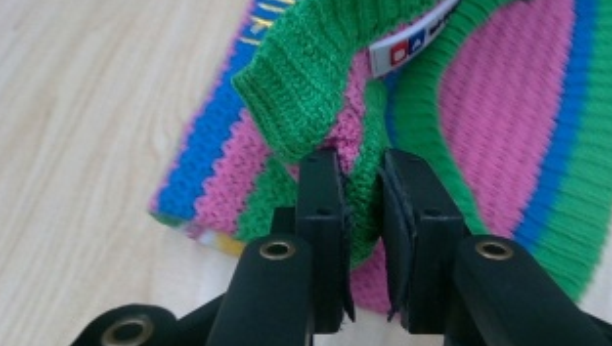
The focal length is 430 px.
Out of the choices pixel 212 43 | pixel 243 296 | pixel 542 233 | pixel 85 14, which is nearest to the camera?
pixel 243 296

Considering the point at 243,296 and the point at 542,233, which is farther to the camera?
the point at 542,233

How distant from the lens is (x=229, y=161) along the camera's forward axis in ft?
0.439

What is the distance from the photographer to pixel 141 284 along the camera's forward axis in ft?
0.519

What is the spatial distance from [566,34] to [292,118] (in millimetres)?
119

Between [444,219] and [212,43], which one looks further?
[212,43]

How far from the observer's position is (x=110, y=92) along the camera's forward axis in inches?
8.24

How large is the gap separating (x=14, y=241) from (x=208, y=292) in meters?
0.098

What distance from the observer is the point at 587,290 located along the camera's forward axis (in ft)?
0.382

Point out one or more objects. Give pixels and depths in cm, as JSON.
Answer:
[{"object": "knitted cloth", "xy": [511, 92], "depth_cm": 14.8}]

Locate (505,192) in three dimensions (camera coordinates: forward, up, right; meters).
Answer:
(0.134, -0.006, 0.065)

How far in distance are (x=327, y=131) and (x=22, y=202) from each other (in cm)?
16.2

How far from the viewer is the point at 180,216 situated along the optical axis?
13.1 cm

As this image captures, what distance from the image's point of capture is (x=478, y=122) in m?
0.146

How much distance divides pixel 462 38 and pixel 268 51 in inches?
3.56

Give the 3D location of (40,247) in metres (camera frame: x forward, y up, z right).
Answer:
(0.180, -0.031, -0.110)

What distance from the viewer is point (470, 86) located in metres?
0.152

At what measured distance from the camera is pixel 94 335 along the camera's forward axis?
5.9 cm
